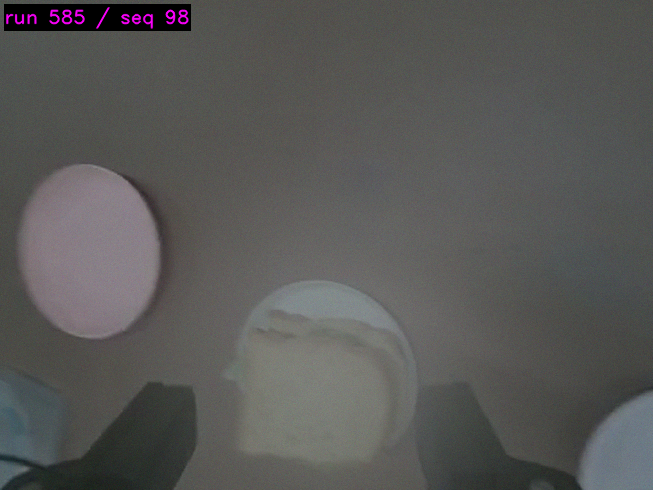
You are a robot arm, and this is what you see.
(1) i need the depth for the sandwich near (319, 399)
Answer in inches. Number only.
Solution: 18.2
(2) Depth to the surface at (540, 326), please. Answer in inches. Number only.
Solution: 17.9
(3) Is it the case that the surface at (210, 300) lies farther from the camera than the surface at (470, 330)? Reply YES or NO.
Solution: YES
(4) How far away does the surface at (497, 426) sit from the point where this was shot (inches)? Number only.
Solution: 18.7
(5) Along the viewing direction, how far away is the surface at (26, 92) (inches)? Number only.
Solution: 25.7
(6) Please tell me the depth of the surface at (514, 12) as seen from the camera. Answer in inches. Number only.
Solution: 17.5
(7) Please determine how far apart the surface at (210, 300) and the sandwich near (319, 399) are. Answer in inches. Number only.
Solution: 7.1
